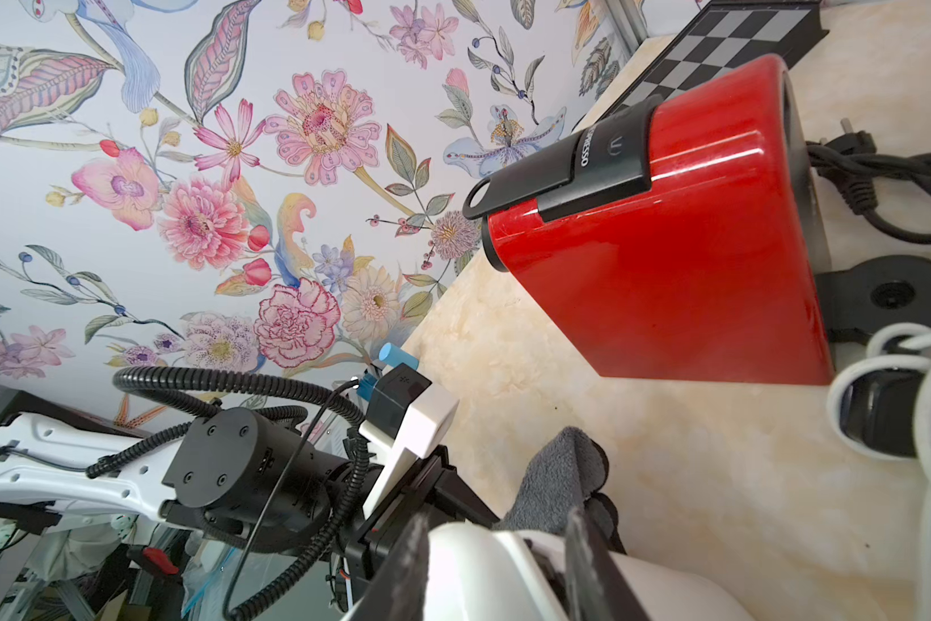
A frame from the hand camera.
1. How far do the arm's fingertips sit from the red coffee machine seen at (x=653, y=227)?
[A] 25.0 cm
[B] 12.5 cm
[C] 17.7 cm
C
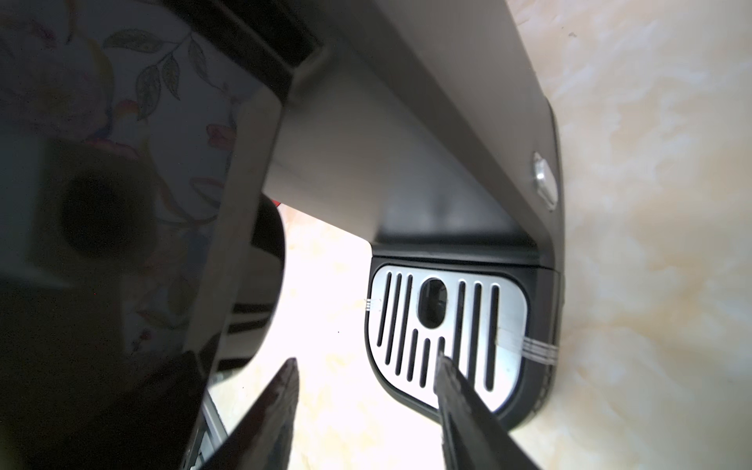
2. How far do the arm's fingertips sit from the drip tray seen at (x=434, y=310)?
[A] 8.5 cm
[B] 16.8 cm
A
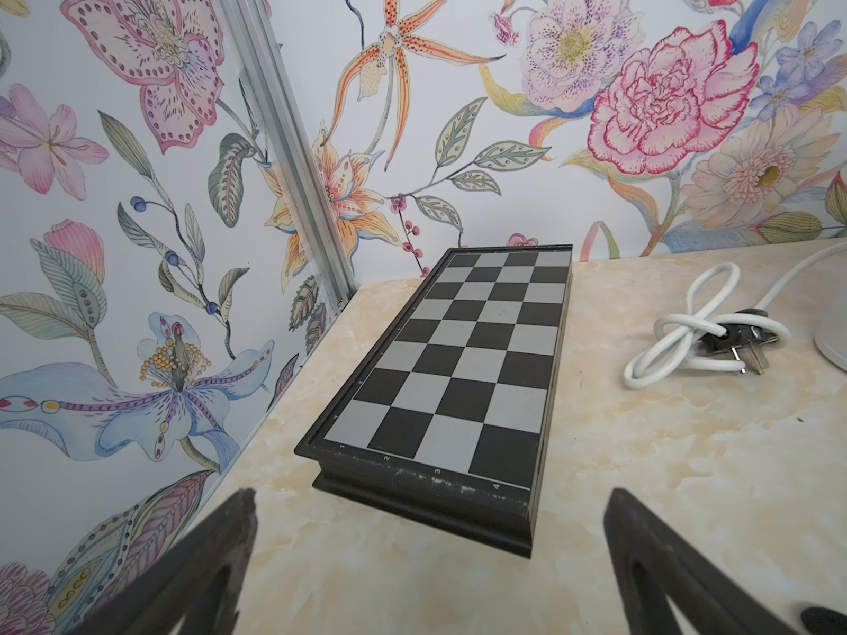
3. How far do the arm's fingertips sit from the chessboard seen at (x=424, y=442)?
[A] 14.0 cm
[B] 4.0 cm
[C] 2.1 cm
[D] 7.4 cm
A
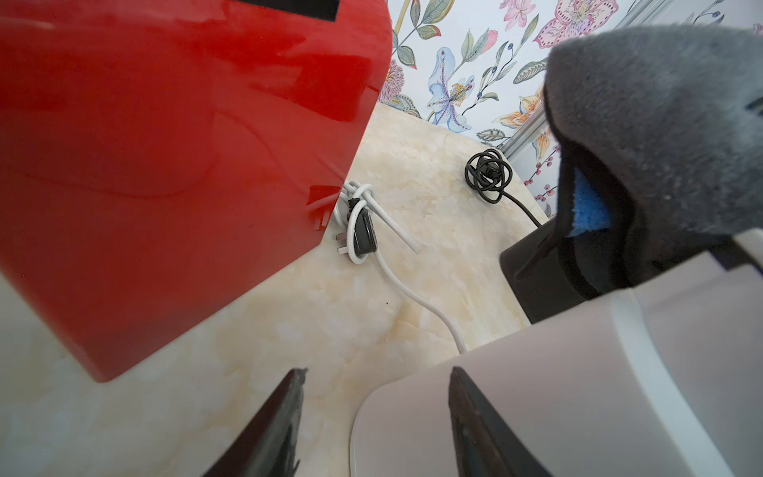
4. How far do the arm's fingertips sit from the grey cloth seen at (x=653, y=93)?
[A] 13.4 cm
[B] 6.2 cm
A
